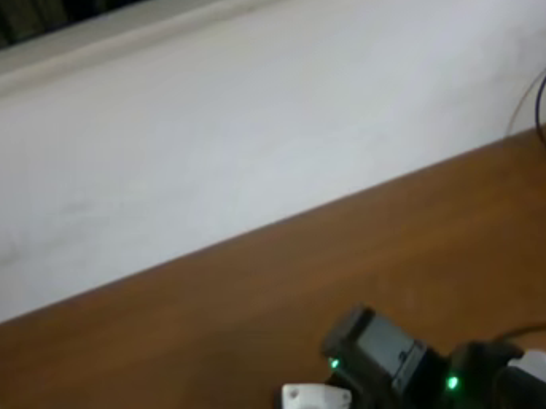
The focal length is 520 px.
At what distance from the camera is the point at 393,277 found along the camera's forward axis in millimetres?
750

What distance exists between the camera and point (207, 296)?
77.8 centimetres

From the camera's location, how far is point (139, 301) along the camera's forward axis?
79.1 centimetres

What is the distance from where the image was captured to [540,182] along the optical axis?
2.709 ft

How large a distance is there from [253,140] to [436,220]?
313 millimetres

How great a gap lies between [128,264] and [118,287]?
4.1 cm

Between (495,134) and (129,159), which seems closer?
(129,159)

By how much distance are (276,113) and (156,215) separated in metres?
0.23

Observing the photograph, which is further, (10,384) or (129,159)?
(10,384)

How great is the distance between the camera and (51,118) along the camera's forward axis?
23.47 inches

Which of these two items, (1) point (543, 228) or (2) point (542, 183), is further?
(2) point (542, 183)

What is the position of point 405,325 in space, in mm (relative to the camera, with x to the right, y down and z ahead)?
(176, 162, 697)

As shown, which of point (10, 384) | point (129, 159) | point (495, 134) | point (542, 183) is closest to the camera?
point (129, 159)

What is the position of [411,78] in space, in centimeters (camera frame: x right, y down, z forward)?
(19.5, -17.7, 73.9)

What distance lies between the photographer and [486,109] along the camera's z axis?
832 millimetres

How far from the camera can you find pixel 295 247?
2.679 feet

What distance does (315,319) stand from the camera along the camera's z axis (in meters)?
0.72

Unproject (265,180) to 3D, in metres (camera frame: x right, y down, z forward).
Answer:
(-0.013, -0.036, 0.780)

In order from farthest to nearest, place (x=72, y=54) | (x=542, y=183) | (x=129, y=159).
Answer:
(x=542, y=183), (x=129, y=159), (x=72, y=54)

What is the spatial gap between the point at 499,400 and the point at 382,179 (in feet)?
2.58

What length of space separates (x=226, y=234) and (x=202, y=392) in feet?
0.83

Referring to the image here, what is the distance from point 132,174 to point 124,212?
0.07 m

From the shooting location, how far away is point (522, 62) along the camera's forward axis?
2.594 feet
